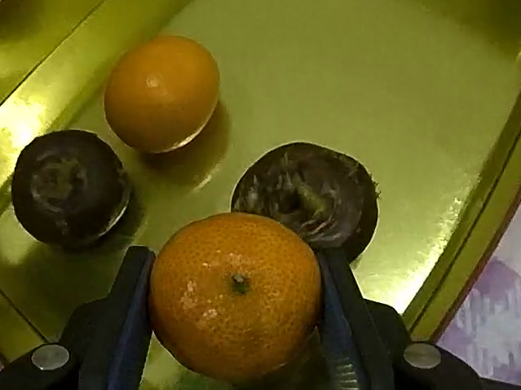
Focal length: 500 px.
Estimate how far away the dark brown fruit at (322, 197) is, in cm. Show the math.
Physical size ~ 3.9 cm
Opposite edges: (252, 165), (376, 222)
Size in the image = sqrt((376 - 252)**2 + (222 - 165)**2) = 136 px
Depth = focal length * physical size / size in the image = 500 * 3.9 / 136 = 14.3 cm
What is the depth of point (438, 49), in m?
0.180
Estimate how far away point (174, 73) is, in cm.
15.2
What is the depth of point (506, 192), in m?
0.117
